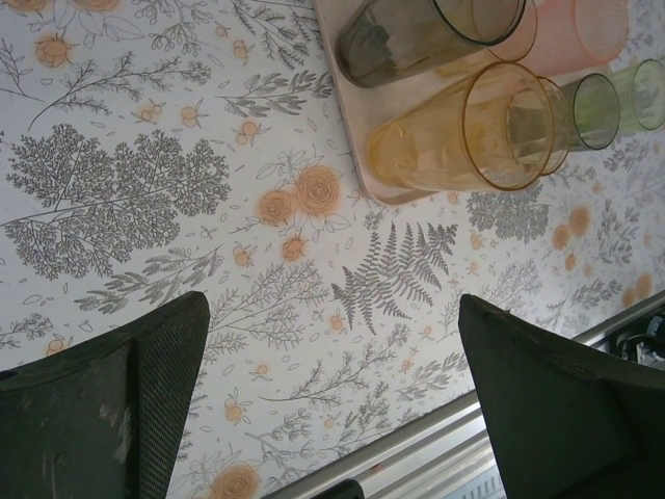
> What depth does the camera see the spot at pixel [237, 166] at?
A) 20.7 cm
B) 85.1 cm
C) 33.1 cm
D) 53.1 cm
C)
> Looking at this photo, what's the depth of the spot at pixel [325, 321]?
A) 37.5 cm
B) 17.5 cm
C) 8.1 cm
A)
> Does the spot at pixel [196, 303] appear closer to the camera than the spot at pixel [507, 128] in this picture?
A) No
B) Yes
B)
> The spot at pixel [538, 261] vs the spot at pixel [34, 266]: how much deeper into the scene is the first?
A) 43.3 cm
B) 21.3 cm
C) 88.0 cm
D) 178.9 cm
B)
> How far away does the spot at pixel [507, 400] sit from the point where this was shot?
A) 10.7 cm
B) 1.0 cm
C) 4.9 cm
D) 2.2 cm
A)
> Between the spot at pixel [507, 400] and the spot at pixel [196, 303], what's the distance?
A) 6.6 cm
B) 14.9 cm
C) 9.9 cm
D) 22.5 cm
C)
